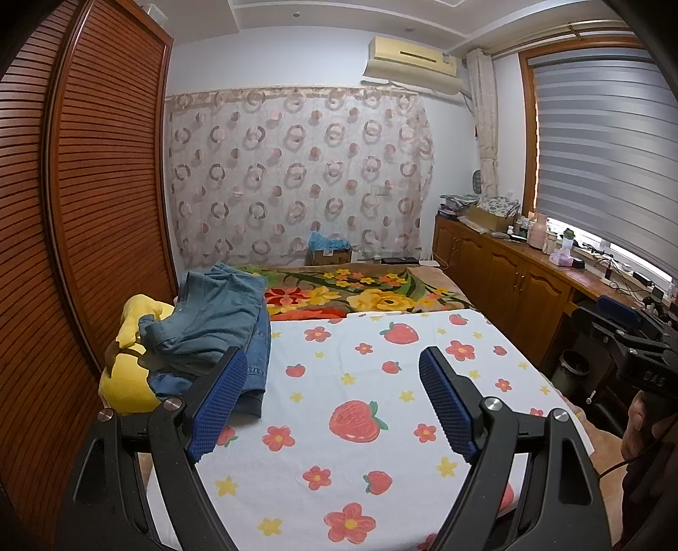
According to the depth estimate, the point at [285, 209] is 2.0 m from the camera.
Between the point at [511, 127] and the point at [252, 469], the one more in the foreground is the point at [252, 469].
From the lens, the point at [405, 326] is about 0.6 m away.
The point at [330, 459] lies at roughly 0.3 m from the camera.
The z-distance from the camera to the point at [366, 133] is 1.9 m.
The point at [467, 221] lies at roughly 1.9 m from the camera.
